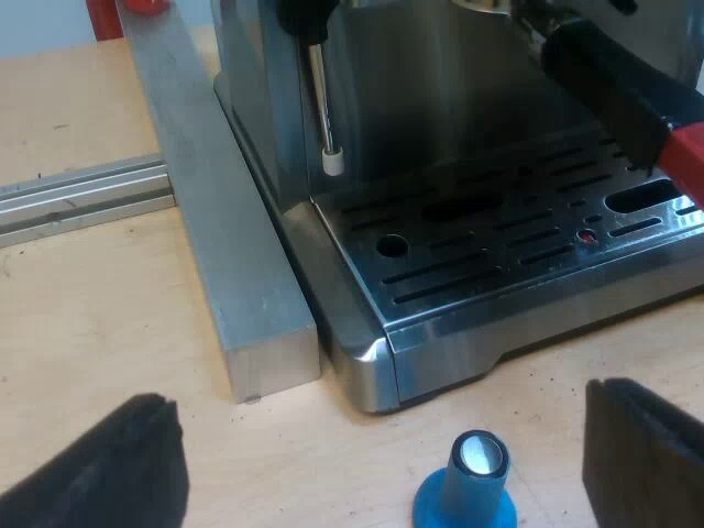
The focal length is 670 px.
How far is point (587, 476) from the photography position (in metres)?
0.118

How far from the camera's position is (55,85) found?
61.1 cm

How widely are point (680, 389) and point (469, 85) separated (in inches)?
8.62

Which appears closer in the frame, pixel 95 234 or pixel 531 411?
pixel 531 411

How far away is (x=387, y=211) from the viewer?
41.0cm

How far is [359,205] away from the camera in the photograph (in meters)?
0.413

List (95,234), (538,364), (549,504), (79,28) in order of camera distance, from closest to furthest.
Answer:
(549,504)
(538,364)
(95,234)
(79,28)

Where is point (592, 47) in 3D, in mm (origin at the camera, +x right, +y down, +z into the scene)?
(90, -91, 262)

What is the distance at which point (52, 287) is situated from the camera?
17.39 inches

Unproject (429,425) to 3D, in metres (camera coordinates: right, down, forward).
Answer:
(0.038, 0.080, 0.372)

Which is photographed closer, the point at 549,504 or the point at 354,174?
the point at 549,504

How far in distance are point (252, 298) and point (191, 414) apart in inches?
2.92

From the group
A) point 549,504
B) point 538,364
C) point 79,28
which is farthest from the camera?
point 79,28

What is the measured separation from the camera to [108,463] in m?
0.090

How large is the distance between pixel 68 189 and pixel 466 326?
299 mm

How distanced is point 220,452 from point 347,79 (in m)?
0.215

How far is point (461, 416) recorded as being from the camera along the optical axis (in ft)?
1.234

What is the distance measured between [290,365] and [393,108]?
0.163 metres

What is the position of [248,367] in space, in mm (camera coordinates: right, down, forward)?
(-61, 47, 361)

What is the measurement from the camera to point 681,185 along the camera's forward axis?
0.757 ft

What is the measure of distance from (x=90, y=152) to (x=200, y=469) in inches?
12.13

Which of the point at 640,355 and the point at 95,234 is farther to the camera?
the point at 95,234

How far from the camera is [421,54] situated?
380 mm
